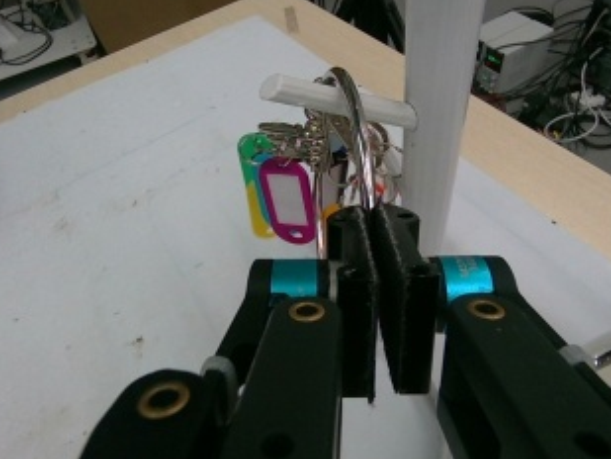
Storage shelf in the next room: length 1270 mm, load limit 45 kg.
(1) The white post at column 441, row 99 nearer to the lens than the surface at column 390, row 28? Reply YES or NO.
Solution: YES
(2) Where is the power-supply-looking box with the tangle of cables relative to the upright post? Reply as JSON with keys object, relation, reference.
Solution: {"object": "power-supply-looking box", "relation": "behind and to the right of", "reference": "upright post"}
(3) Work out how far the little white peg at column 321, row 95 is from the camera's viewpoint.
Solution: approximately 0.090 metres
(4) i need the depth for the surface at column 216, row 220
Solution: approximately 0.299 metres
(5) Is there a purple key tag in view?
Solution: Yes, there's a purple tag with a pale label window.
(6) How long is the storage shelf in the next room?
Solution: 1270 mm
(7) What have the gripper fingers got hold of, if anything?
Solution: They look closed on the large metal ring that has the keys on it.
